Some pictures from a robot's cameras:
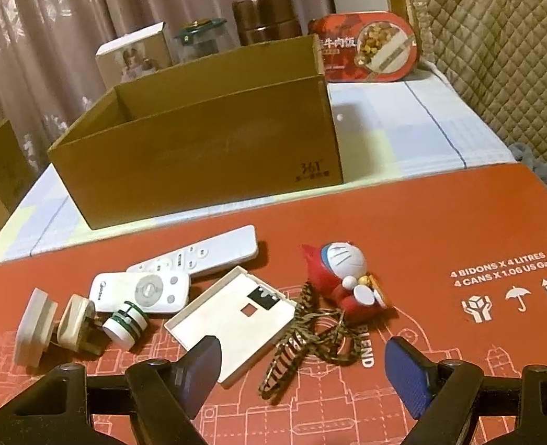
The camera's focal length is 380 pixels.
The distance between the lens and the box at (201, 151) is 41.0 centimeters.
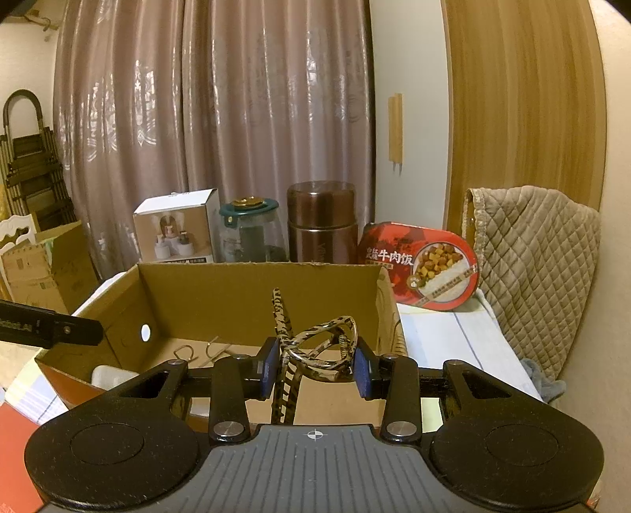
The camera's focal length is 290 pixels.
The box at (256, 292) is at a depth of 35.9 centimeters.
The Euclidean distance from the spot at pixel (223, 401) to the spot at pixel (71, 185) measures 203.2 centimeters.
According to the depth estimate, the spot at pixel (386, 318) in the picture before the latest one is 28.3 centimeters from the camera.
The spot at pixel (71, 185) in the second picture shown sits 131.3 centimeters from the camera.
